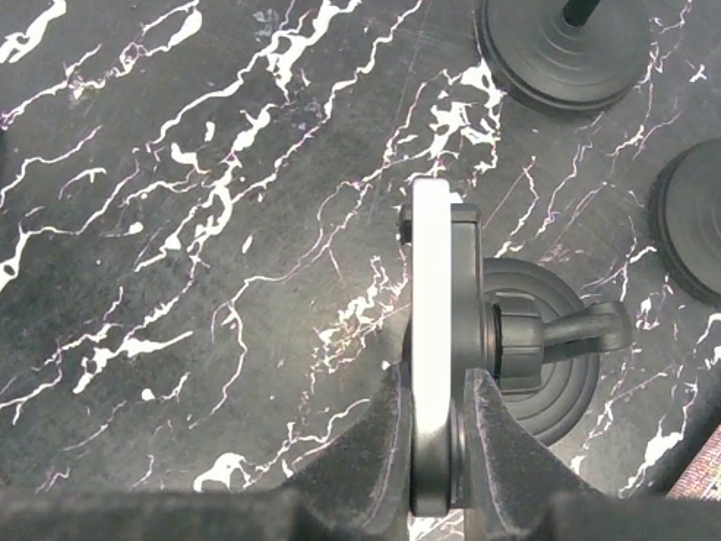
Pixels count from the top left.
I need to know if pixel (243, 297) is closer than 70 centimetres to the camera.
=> yes
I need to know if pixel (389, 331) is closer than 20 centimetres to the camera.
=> no
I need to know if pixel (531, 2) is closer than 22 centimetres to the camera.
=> no
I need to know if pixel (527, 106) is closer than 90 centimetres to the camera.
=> yes
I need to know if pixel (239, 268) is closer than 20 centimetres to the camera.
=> no
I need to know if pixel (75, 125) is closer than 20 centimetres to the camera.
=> no
